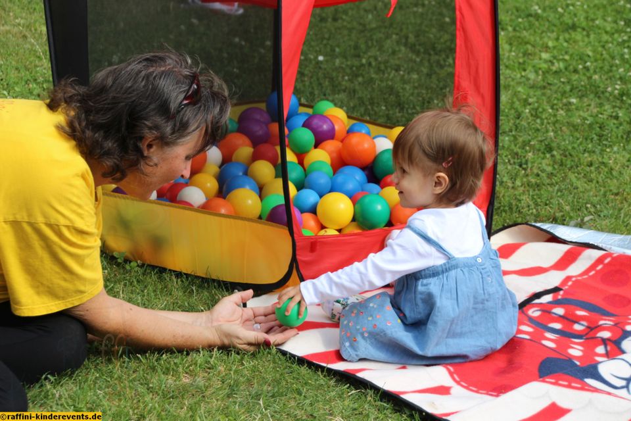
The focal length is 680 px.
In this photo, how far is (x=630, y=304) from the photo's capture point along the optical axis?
2.53 metres

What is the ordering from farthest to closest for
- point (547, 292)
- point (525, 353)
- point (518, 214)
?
1. point (518, 214)
2. point (547, 292)
3. point (525, 353)

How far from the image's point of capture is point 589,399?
75.9 inches

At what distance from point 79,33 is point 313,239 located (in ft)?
4.49

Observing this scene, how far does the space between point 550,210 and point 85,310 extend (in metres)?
2.38

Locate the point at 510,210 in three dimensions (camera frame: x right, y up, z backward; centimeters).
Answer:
(98, 0, -342)

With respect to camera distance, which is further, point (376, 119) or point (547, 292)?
point (376, 119)

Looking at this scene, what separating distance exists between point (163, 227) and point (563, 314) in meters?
1.54

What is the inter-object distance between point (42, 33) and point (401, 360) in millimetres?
3714

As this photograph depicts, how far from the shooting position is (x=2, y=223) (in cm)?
167

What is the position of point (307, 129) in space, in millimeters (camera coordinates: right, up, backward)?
(-38, 401, -3389)

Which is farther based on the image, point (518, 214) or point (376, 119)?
point (376, 119)

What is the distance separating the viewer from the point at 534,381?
79.7 inches

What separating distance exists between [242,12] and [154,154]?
2188 mm

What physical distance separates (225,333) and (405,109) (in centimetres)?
225

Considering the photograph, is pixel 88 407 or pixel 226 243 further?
pixel 226 243

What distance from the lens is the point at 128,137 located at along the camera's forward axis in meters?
1.75

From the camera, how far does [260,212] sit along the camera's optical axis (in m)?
2.53

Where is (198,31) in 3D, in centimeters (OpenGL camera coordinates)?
(-61, 93, -355)

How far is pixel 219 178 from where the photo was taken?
2775 millimetres

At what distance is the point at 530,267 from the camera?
2.82 metres

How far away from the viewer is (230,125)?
279cm

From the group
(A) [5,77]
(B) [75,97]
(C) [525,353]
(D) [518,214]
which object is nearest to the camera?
(B) [75,97]
